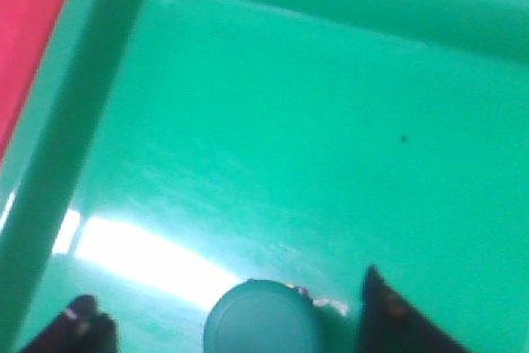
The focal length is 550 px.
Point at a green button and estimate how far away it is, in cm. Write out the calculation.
Location: (264, 331)
Edges: (203, 342), (322, 342)
Size in the image = 322 − 203 = 119 px
Physical size ≈ 3.7 cm
Distance = focal length × physical size ÷ size in the image = 550 × 3.7 ÷ 119 = 17.1 cm
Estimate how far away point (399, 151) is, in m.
0.254
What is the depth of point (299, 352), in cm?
17.0
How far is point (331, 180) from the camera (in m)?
0.255
